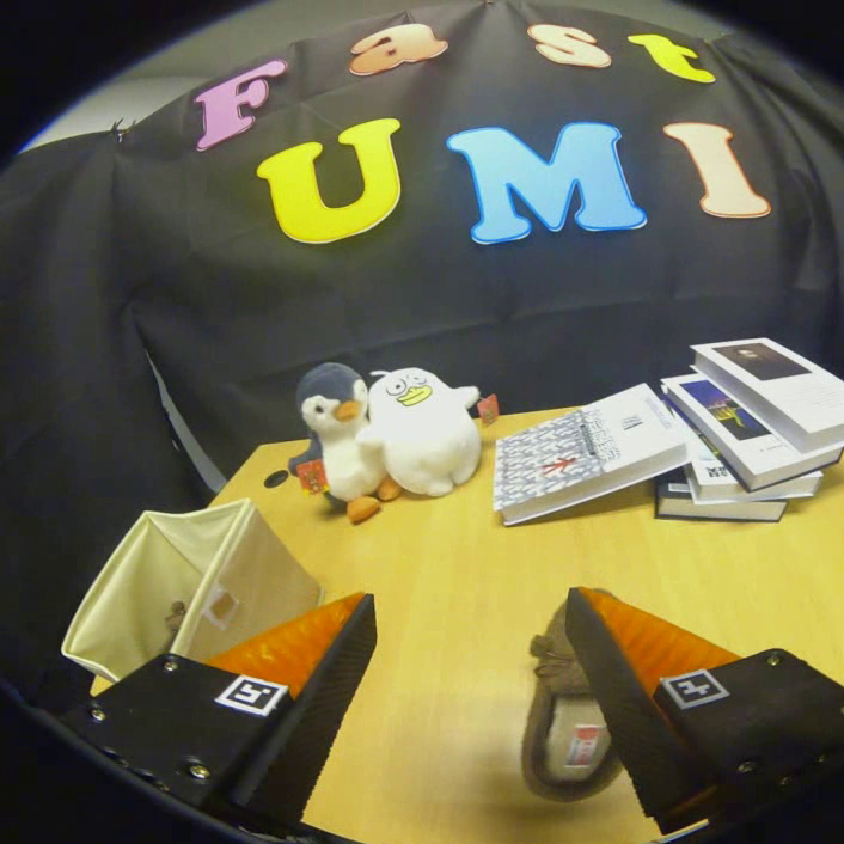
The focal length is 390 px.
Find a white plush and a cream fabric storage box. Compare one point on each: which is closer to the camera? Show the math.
White plush: pixel (424, 432), depth ≈ 51.2 cm
Cream fabric storage box: pixel (185, 572), depth ≈ 37.3 cm
Comparison: 37.3 < 51.2
Answer: cream fabric storage box
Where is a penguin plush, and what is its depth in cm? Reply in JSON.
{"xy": [334, 390], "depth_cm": 48.3}
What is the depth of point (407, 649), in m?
0.344
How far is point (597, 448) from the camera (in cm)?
45.2
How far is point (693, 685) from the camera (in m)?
0.063
